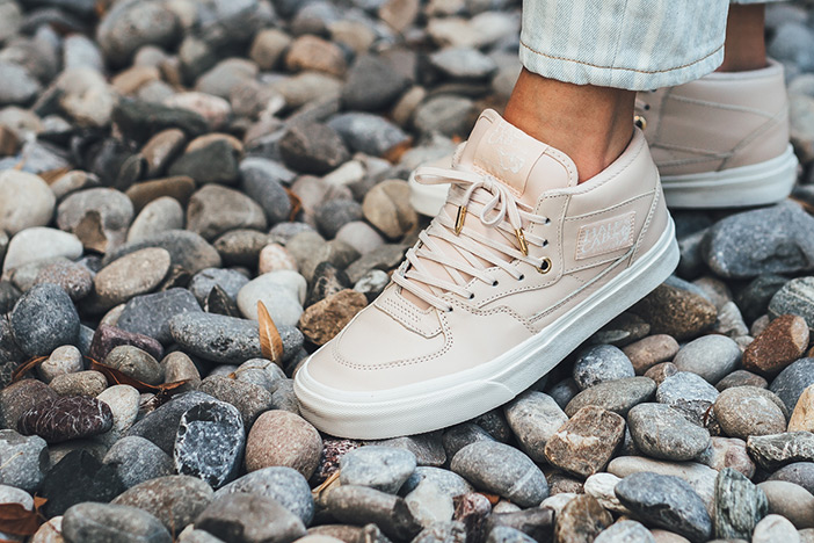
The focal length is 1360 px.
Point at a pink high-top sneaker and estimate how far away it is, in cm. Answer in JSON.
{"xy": [493, 288], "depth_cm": 76.7}
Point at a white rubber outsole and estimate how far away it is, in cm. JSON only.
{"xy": [677, 189], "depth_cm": 92.6}
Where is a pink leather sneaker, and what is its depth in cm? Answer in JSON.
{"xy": [705, 142], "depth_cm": 91.2}
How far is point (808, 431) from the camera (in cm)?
73.9
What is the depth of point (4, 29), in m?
1.227
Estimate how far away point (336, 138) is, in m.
1.051
